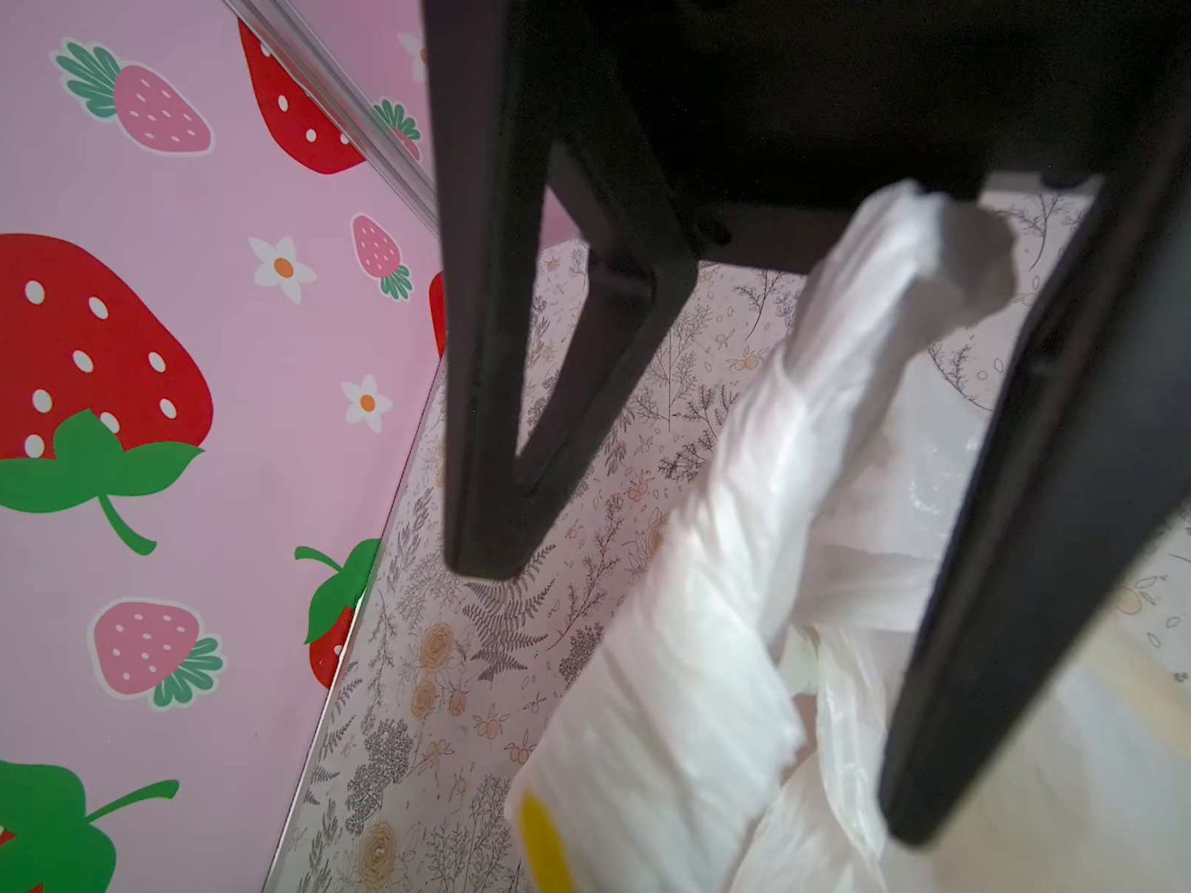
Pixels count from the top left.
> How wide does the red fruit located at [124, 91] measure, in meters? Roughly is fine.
~0.05 meters.
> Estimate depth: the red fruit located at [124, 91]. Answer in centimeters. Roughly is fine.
~42 centimeters.
